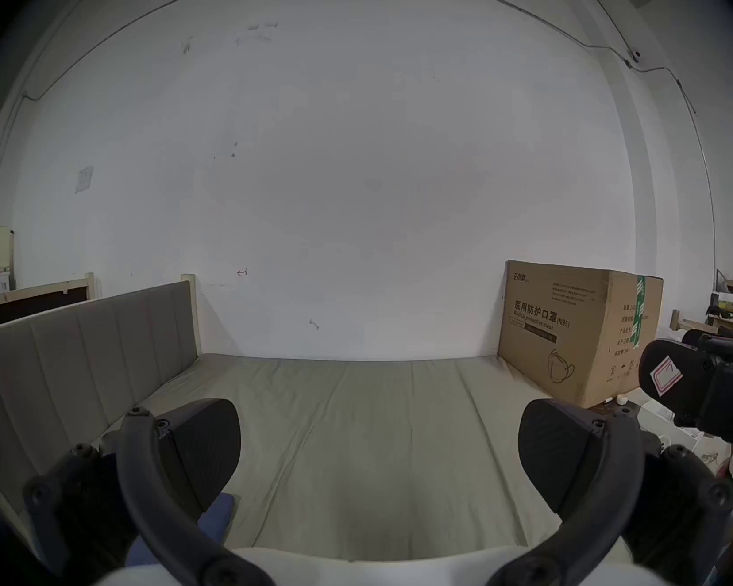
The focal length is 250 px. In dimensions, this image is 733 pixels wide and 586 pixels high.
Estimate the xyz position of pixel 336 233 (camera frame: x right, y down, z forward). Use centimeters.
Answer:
(-13.0, -25.6, 105.7)

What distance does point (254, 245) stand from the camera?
1.04 meters

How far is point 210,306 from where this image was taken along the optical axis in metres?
1.06

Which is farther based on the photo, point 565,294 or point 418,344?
point 418,344

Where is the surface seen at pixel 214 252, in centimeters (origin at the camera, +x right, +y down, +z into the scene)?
(-70.3, -18.2, 102.4)

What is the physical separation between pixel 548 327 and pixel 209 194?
1596 millimetres

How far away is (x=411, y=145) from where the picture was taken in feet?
3.33

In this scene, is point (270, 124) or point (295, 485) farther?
point (270, 124)

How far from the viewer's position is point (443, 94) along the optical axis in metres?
0.97

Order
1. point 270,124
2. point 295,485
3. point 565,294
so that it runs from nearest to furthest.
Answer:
point 295,485, point 565,294, point 270,124

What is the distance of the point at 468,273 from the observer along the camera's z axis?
1.13 m

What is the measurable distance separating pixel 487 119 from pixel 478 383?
128.4 cm

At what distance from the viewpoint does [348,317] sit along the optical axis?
1116mm

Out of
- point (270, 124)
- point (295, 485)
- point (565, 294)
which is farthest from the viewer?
point (270, 124)

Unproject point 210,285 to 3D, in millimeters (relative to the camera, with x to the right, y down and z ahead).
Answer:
(-733, -28, 1045)

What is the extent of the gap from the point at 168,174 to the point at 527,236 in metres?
1.90

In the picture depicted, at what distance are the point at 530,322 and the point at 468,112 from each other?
108.2 cm

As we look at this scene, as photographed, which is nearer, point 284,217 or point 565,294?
point 565,294

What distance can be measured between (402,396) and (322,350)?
0.46 metres

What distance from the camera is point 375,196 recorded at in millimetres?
1044

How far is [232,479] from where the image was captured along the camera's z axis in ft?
1.33

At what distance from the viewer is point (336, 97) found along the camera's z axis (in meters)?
0.95

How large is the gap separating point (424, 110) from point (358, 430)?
4.429 feet
